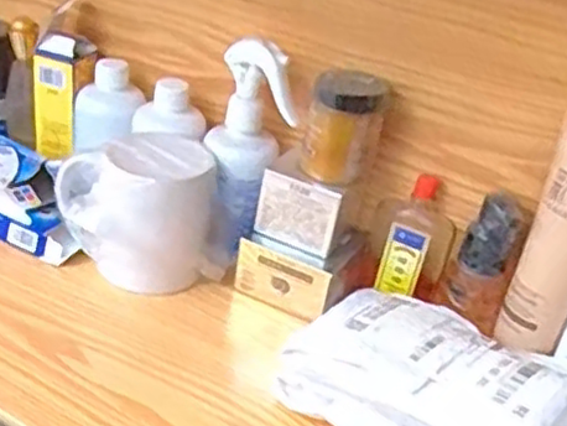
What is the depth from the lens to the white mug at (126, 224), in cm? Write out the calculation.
Opposite edges: (54, 190), (216, 190)
Physical span across the line of sight ≈ 12.1 cm
Span in pixels = 216 - 54 = 162 px
Focal length ≈ 800 px
Depth = focal length · physical span / span in pixels = 800 · 12.1 / 162 = 59.8 cm
